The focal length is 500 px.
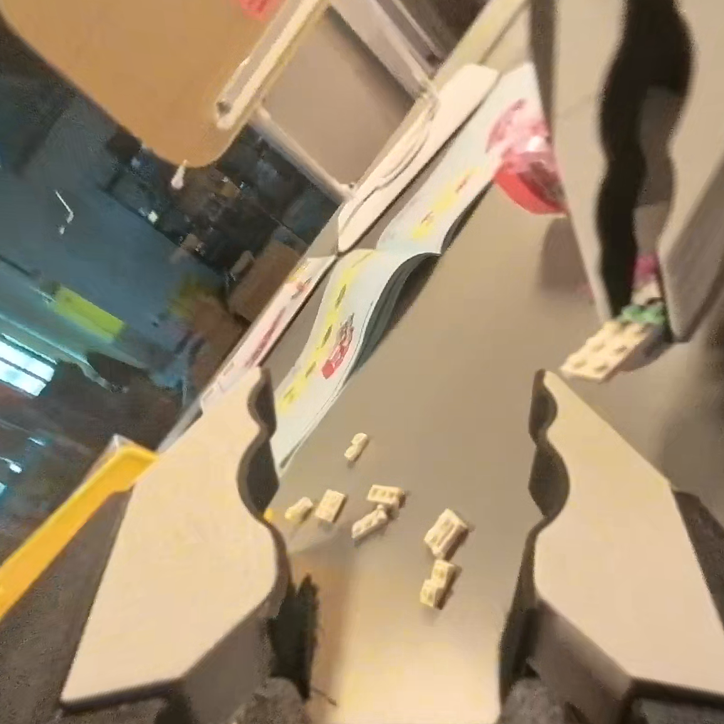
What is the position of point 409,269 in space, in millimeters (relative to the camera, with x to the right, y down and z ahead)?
(35, -61, 357)

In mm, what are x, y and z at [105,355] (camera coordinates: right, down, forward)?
(-2380, -10, 5074)

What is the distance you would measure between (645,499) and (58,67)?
24.77 inches

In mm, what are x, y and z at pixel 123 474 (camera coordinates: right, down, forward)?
(-116, 58, 257)

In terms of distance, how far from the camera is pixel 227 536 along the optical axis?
0.264 feet

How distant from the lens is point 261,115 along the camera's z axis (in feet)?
1.82

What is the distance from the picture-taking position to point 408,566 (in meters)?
0.20

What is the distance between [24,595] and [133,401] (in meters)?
4.81

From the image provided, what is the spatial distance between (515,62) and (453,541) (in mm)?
462

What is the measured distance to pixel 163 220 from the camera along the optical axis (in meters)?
4.91

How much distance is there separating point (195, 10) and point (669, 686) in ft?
2.00

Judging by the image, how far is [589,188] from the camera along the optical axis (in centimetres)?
15.1

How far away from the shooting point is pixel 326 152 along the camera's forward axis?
4.15m

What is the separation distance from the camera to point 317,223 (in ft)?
14.37

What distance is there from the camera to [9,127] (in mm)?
4807

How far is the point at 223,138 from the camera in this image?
54.1 centimetres
